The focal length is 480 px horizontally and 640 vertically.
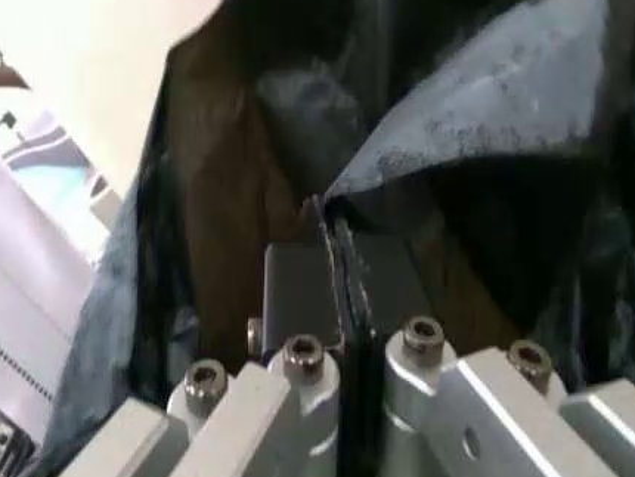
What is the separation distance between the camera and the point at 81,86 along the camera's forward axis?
2.158ft

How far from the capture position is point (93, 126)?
703mm

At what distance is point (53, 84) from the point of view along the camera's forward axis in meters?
0.679

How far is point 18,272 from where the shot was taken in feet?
3.916

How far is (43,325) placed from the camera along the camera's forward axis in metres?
1.227

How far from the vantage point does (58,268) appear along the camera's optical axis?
50.08 inches

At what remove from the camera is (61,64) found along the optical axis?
64.7cm

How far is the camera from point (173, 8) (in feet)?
1.725

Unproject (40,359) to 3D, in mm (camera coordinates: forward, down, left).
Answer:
(1224, 241, 734)

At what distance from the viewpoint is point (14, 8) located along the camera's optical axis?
612mm
